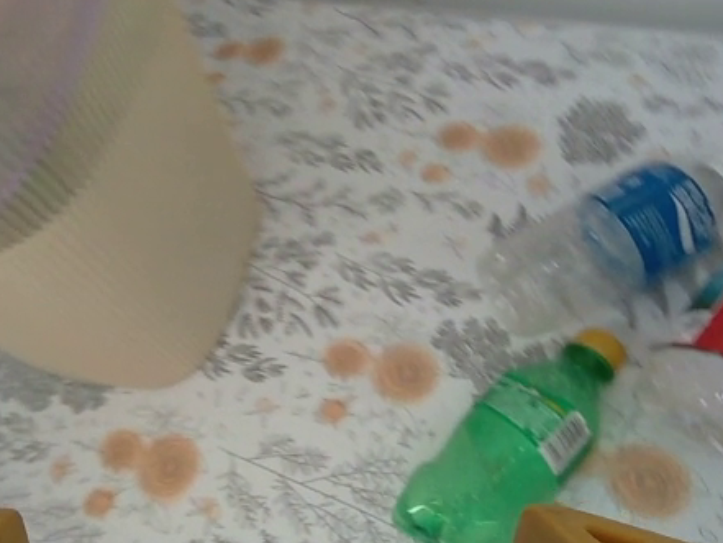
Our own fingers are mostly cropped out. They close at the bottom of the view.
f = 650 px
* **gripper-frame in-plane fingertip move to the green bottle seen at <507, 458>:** right by 12.0 cm / down by 13.9 cm
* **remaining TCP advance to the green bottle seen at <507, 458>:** 18.7 cm
